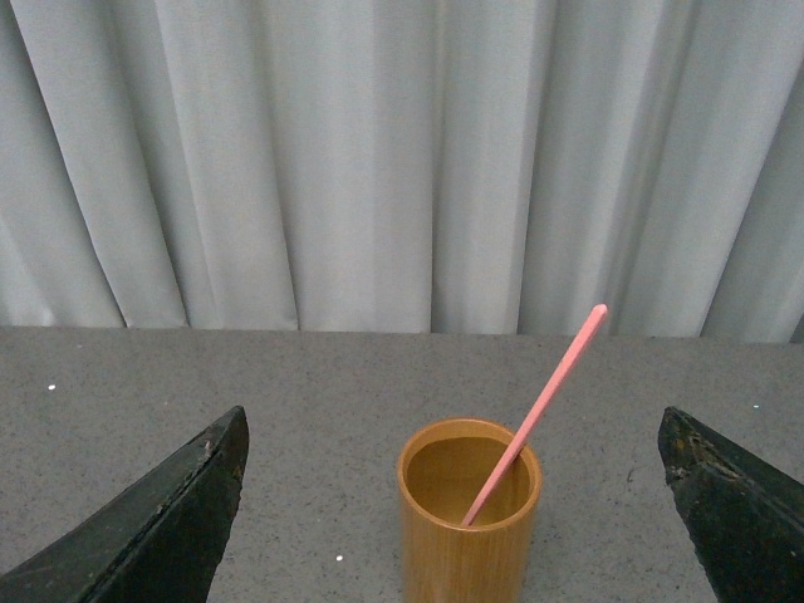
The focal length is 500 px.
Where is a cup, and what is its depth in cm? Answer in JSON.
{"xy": [454, 564], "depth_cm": 27.3}
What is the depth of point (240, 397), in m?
0.529
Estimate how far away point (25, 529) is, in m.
0.397
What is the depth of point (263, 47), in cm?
49.6
